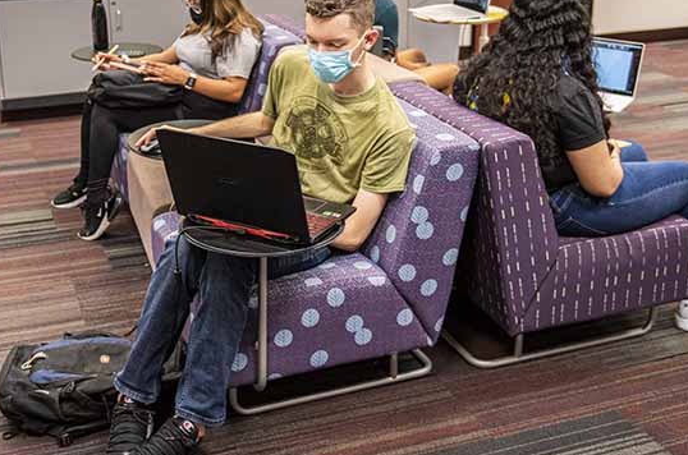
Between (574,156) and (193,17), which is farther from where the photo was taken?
(193,17)

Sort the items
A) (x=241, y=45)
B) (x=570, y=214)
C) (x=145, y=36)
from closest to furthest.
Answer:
(x=570, y=214)
(x=241, y=45)
(x=145, y=36)

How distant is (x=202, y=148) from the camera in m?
2.46

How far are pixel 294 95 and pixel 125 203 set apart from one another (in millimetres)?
1663

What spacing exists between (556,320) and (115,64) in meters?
2.01

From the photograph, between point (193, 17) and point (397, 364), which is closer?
point (397, 364)

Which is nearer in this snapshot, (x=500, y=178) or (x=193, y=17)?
(x=500, y=178)

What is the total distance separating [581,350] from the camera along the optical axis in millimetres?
3315

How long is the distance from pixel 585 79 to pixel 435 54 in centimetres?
369

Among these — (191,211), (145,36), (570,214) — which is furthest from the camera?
(145,36)

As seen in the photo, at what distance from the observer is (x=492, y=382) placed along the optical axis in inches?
123

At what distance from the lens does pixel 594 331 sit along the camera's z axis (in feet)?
11.2

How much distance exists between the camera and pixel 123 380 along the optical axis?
108 inches

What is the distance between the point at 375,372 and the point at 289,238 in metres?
0.83

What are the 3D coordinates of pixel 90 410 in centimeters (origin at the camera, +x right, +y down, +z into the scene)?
(-69, 50, 283)

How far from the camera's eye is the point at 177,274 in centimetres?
269

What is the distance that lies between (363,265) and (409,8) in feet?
12.3

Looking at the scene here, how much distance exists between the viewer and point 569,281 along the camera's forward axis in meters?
3.08

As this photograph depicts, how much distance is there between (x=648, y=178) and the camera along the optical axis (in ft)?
10.5

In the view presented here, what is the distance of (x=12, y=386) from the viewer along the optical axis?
9.41 feet

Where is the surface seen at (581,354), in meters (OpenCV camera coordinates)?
(0.74, 0.40, 3.29)

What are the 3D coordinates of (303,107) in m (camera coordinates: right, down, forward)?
(-0.12, -0.34, 2.98)

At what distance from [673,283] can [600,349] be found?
12.2 inches
